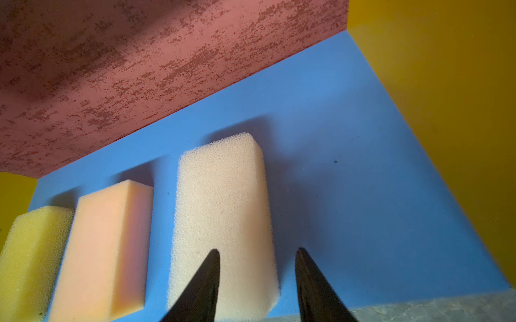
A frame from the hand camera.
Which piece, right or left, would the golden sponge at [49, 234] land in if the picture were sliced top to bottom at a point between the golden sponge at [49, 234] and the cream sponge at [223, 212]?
left
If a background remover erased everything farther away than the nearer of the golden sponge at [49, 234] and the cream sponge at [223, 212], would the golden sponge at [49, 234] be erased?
yes
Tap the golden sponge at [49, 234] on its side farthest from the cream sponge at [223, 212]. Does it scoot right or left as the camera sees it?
right
